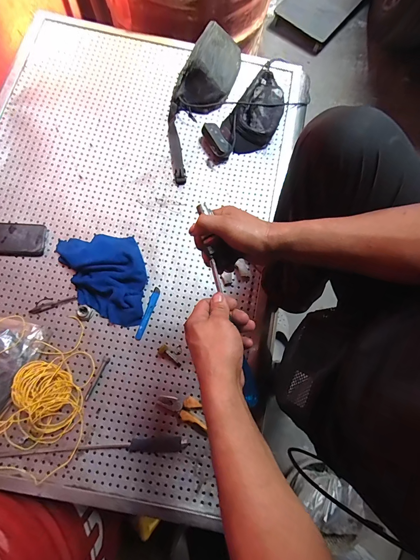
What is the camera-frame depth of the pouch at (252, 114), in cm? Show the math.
Opposite edges: (271, 62), (233, 153)
True size across the view ≈ 27.3 cm
Apparent size = √((271 - 233)² + (153 - 62)²) = 99 px
Focal length ≈ 290 px
Distance = focal length · true size / apparent size = 290 · 27.3 / 99 = 80.0 cm
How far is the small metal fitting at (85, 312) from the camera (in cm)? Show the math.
Opposite edges: (76, 312), (94, 312)
True size across the view ≈ 4.2 cm
Apparent size = 94 - 76 = 18 px
Distance = focal length · true size / apparent size = 290 · 4.2 / 18 = 67.7 cm
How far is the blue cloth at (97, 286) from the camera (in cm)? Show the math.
Opposite edges: (113, 236), (113, 324)
True size across the view ≈ 20.5 cm
Apparent size = 324 - 236 = 88 px
Distance = focal length · true size / apparent size = 290 · 20.5 / 88 = 67.6 cm
